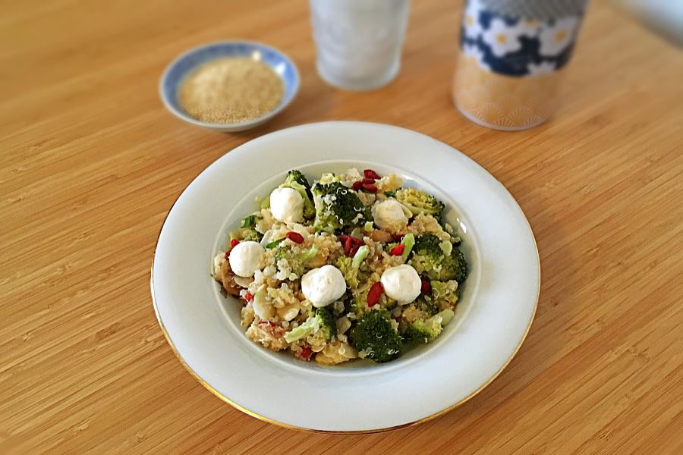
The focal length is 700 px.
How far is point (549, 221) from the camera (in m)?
0.481
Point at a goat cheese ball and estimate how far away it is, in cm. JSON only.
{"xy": [323, 285], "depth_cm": 40.0}
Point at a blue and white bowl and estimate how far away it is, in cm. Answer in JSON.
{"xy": [225, 51], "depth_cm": 58.6}
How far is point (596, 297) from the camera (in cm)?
44.2
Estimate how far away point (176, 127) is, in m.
0.548
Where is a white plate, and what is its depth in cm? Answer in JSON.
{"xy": [355, 380], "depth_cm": 38.1}
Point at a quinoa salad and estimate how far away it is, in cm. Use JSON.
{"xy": [344, 268], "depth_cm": 41.6}
